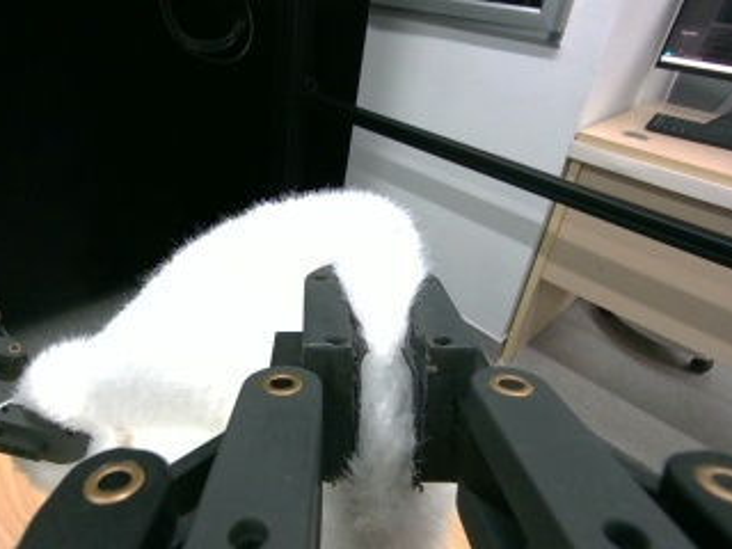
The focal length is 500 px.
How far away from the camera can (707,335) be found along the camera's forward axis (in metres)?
1.214

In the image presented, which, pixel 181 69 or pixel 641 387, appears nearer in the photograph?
pixel 181 69

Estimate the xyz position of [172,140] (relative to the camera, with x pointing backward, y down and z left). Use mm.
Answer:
(-1465, -407, 588)

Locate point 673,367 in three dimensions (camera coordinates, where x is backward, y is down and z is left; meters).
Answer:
(-1.690, 0.301, -0.994)

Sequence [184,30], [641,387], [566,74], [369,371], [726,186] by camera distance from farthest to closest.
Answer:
[641,387], [184,30], [566,74], [726,186], [369,371]

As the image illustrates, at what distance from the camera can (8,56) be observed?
1057 millimetres

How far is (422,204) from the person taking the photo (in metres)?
1.596

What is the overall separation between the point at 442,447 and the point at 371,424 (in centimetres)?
1.2

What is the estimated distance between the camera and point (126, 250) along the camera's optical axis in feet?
5.133

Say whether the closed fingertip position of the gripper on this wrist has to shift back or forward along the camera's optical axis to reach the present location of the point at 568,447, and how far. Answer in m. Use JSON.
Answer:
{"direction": "back", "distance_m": 0.054}

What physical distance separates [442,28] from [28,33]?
1008mm

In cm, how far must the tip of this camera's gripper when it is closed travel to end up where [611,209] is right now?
93.2

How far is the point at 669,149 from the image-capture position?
3.811 ft

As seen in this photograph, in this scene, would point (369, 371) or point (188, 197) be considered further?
point (188, 197)

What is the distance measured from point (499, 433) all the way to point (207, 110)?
1600mm

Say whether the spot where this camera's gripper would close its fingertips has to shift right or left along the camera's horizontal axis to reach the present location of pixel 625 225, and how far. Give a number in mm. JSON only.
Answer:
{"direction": "right", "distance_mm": 459}

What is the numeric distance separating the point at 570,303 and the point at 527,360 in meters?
0.382

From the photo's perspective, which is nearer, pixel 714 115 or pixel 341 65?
pixel 341 65

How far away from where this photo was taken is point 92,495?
49 millimetres

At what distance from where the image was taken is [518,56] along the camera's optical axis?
4.045ft

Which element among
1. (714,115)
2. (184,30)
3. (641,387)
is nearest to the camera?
(184,30)

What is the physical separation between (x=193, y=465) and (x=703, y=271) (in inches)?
53.58

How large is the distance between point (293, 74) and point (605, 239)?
908 millimetres

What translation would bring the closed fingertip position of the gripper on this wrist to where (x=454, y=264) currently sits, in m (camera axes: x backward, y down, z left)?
(-1.481, -0.039, -0.273)

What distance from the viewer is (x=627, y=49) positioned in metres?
1.213

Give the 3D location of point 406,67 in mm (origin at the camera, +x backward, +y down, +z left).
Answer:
(-1445, -598, -113)

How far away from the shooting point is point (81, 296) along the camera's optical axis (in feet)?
5.070
